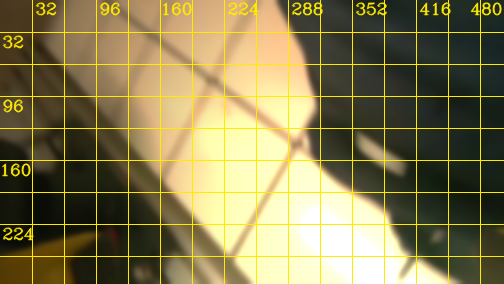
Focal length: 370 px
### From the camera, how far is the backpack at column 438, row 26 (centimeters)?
11.5

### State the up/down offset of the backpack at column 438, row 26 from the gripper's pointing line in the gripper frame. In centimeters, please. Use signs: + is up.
4.6

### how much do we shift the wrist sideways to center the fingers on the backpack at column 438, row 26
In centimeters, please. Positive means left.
-4.5

